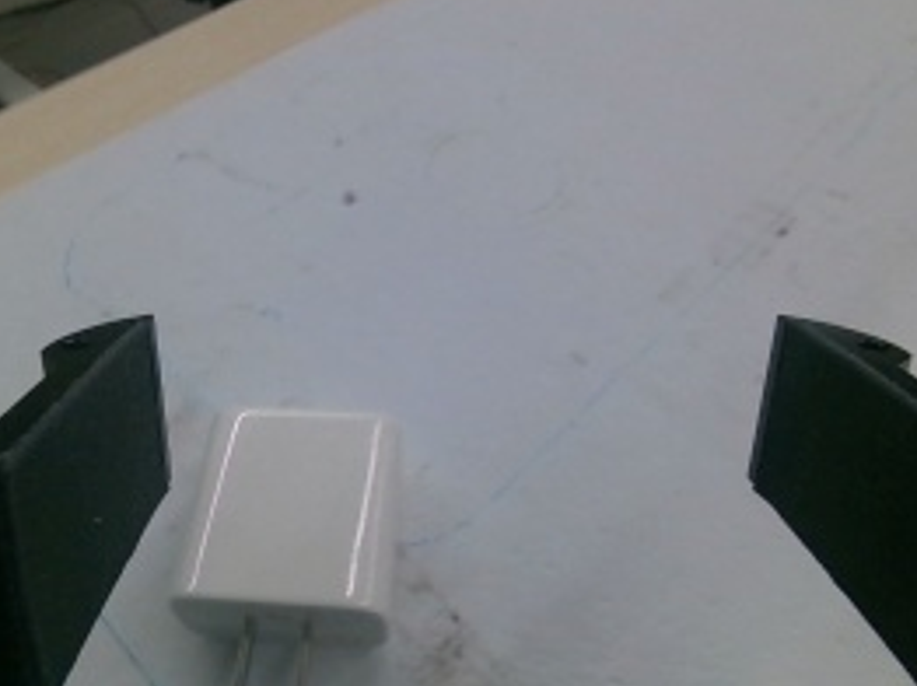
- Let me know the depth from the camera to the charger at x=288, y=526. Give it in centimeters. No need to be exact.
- 17 cm
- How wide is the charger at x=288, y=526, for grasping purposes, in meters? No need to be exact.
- 0.04 m
